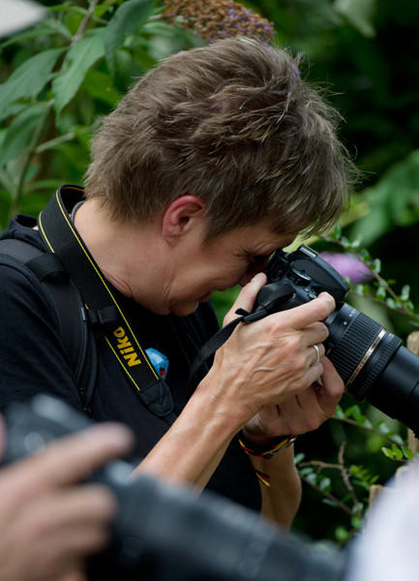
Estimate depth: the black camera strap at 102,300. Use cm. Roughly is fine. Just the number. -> 103
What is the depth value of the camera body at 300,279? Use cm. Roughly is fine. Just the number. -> 106
